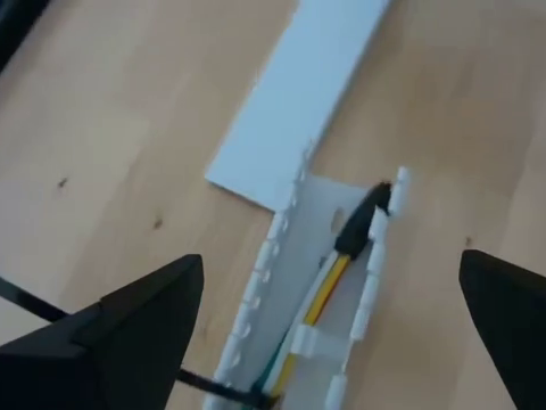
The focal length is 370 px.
- I need to know if the spot at pixel (332, 107) is closer than 6 inches to the camera.
- no
- In this picture, how far from the camera is the spot at pixel (452, 208)?
- roughly 7.8 inches
- Which is closest to the camera between the spot at pixel (542, 223) and the spot at pixel (79, 390)?
- the spot at pixel (79, 390)
- How far back from the lens is the spot at pixel (544, 111)?
- roughly 8.1 inches
